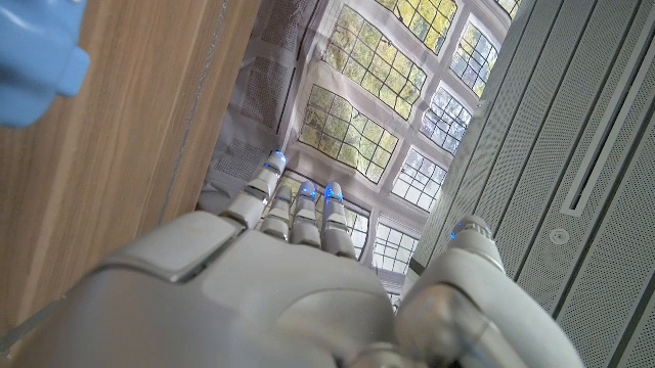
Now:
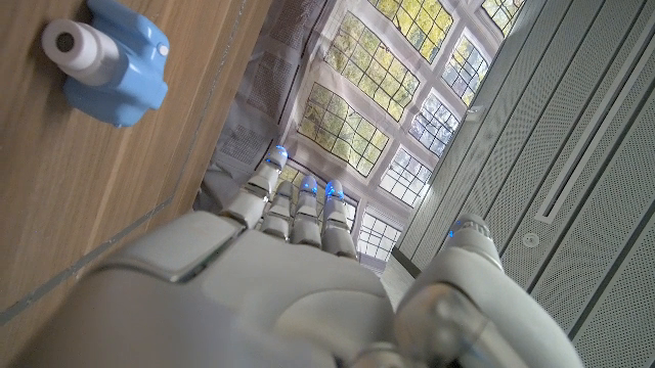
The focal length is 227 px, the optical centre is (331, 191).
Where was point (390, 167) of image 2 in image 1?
[402, 170]
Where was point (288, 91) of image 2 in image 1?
[284, 97]
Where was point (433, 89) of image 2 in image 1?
[442, 82]
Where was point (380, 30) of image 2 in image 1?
[380, 22]
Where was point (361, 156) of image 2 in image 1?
[370, 161]
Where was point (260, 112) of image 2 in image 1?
[256, 123]
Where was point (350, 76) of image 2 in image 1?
[352, 74]
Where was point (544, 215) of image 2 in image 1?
[571, 207]
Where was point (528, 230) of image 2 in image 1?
[555, 225]
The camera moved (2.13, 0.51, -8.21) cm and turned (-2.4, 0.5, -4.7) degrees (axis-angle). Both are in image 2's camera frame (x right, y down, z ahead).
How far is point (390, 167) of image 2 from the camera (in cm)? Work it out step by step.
Same point in image 1: (402, 170)
Lens distortion: small
With the camera's turn undone = (402, 170) rotated by (2.4, -0.5, 4.7) degrees = (402, 166)
Shift in x = 402 - 390 = 12 px
Pixels from centre = 402 - 331 = 71 px
Depth = (focal length · move right - pixels from centre · move ahead) / shift = (227 · 2.13 - 71 · (-8.21)) / 12 = (483.51 - (-582.91)) / 12 = 1066.42 / 12 = 88.9 cm
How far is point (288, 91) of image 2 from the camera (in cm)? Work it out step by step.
Same point in image 1: (284, 97)
Lens distortion: small, but non-square pixels can throw off triangulation
Depth ≈ 74.7 cm
